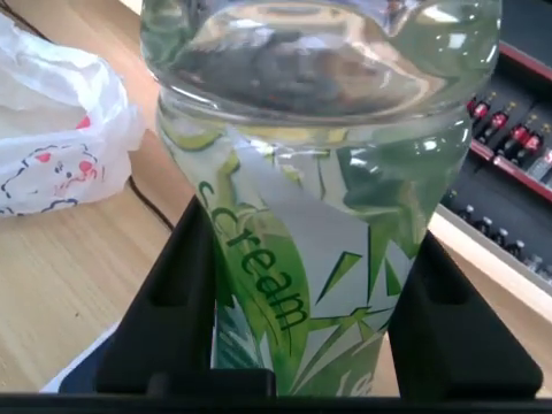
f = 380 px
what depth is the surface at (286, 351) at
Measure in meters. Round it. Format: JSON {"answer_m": 0.09}
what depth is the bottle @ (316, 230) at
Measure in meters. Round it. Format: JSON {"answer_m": 0.07}
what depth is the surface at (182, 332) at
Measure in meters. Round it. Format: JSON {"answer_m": 0.07}
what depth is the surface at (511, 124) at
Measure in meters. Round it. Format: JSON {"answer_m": 1.76}
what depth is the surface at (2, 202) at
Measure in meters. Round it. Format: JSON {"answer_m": 0.26}
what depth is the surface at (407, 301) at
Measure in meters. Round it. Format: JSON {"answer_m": 0.09}
